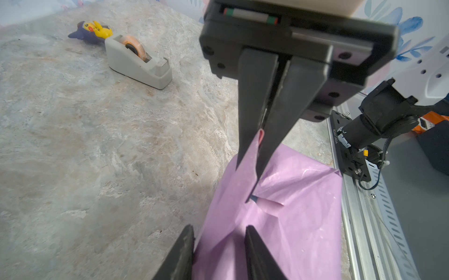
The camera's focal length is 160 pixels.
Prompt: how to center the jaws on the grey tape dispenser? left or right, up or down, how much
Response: 15.3 cm to the left, 7.7 cm up.

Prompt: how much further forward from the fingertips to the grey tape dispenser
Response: 27.1 cm.

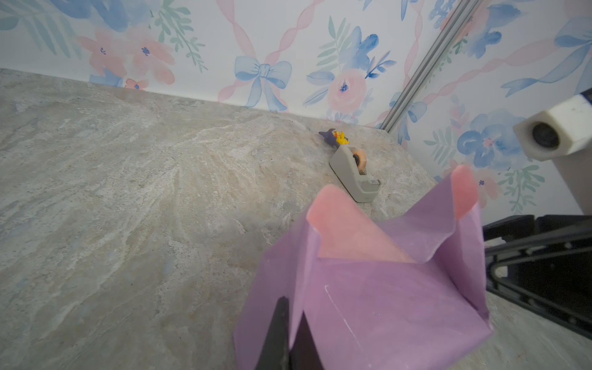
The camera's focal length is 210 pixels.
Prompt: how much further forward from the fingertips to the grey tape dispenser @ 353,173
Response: 32.0 cm.

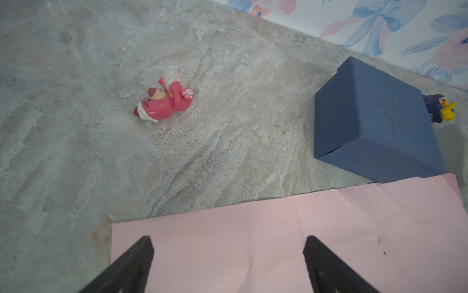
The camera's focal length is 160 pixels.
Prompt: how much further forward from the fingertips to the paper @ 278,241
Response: 6.6 cm.

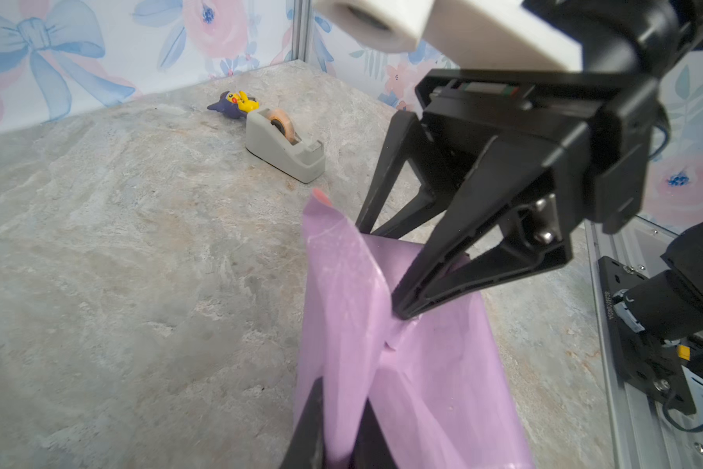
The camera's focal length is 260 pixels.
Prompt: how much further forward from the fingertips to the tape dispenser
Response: 31.7 cm.

